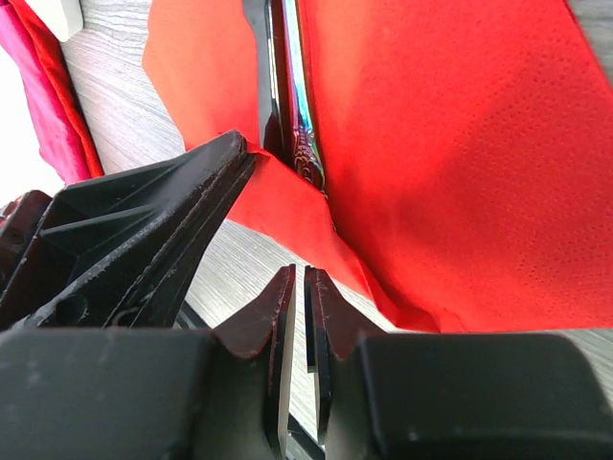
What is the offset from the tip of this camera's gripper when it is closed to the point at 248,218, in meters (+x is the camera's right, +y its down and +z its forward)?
(-0.029, -0.024, 0.053)

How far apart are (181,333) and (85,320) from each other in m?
0.10

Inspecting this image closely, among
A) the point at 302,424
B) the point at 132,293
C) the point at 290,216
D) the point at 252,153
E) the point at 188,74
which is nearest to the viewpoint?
the point at 132,293

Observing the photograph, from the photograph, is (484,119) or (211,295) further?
(211,295)

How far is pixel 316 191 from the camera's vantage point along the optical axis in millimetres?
150

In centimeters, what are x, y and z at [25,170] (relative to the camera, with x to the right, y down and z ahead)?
(-46.4, -9.8, 60.9)

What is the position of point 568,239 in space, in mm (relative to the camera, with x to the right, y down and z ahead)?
(67, 2, 96)

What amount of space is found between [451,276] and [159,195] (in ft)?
0.37

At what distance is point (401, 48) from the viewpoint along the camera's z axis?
107mm

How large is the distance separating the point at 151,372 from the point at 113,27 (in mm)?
296

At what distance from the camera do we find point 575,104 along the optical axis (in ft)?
0.27

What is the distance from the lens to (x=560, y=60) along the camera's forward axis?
0.268 ft

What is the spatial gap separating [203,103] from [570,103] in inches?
6.72

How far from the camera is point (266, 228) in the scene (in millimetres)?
196

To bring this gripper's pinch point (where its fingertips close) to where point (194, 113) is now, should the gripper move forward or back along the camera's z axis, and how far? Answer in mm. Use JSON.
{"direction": "forward", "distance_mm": 66}

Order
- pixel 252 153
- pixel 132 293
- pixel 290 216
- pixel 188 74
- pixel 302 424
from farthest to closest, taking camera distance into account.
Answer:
pixel 302 424
pixel 188 74
pixel 290 216
pixel 252 153
pixel 132 293

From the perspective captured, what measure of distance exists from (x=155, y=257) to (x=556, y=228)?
12.0 cm

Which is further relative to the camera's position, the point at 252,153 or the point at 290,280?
the point at 252,153

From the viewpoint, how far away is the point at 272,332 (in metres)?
0.08

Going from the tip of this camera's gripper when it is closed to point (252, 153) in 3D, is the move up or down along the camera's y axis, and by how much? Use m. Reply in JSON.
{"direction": "up", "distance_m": 0.048}

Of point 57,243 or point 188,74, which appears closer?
point 57,243

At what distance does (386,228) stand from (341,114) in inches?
1.79

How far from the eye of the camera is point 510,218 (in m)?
0.10

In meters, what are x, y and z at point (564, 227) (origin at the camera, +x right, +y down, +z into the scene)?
(0.066, -0.001, 0.095)

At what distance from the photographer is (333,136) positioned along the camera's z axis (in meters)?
0.14

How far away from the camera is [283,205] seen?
0.17 meters

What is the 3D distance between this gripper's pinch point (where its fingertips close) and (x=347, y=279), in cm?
2.8
